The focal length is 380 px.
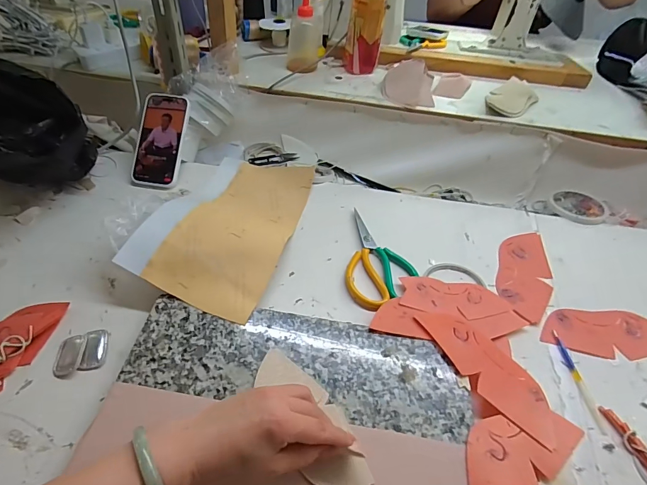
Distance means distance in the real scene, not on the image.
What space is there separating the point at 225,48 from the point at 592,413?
74.8 cm

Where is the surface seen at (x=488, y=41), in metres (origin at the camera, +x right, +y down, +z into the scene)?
(0.375, -0.463, 0.921)

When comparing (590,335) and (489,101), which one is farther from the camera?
(489,101)

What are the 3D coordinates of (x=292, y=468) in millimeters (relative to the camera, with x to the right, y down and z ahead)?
(-26, 185, 301)

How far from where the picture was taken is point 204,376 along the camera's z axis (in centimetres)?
39.8

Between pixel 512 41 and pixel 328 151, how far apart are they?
0.50 meters

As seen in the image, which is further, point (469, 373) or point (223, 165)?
point (223, 165)

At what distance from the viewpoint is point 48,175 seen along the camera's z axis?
563 millimetres

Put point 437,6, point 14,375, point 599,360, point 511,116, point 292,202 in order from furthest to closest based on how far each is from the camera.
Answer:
point 437,6 → point 511,116 → point 292,202 → point 599,360 → point 14,375

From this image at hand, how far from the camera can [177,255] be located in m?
0.48

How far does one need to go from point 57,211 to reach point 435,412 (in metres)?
0.64

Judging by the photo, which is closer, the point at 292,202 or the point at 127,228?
the point at 127,228

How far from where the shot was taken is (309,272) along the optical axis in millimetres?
547

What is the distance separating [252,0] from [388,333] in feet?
2.87

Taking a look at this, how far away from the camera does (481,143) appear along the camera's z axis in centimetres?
73.0

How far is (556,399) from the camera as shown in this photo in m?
0.45

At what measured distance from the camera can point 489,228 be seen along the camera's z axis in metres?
0.65

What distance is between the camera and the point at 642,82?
0.83 metres

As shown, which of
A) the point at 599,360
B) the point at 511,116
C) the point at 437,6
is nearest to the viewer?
the point at 599,360

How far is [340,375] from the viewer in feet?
1.37

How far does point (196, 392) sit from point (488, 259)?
45.8 cm

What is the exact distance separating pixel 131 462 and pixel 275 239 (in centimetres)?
33.0

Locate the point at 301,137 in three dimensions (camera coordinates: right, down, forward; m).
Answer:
(-0.047, -0.212, 0.766)
